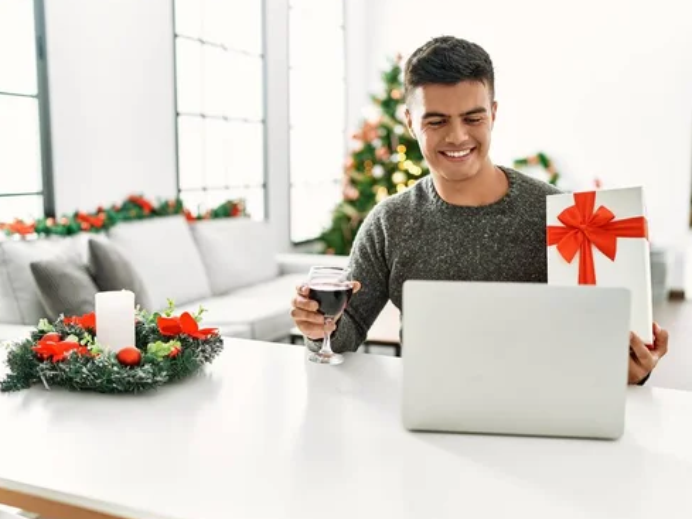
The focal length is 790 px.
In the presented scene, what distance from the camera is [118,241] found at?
12.2ft

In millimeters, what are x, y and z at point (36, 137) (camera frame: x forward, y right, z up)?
(3745, -1465, 575)

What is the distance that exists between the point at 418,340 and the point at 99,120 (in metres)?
3.39

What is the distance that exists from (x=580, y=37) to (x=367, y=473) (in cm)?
642

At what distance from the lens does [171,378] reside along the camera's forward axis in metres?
1.39

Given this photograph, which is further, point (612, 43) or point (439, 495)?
point (612, 43)

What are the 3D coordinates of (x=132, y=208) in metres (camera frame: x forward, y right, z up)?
(4.14, -1.12, 0.27)

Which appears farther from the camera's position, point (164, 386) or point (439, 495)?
point (164, 386)

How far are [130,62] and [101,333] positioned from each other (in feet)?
10.5

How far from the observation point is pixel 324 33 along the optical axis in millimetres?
6874

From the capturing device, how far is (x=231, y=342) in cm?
166

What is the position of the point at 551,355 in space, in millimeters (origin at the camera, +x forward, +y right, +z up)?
(1068, 279, -131)

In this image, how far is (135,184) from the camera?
173 inches

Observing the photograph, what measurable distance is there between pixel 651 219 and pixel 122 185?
4.43 meters

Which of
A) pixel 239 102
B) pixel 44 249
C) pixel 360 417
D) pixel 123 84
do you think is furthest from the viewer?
pixel 239 102

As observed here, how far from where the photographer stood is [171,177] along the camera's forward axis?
15.6 ft

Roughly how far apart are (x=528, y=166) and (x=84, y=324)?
5.87 metres

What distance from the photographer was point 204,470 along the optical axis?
3.29 ft

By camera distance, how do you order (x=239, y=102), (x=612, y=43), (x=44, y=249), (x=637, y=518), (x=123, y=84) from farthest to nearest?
(x=612, y=43), (x=239, y=102), (x=123, y=84), (x=44, y=249), (x=637, y=518)

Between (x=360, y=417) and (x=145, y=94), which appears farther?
(x=145, y=94)

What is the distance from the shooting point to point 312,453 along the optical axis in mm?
1050

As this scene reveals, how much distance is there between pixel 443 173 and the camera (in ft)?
5.53

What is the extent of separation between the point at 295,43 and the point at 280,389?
5.40m
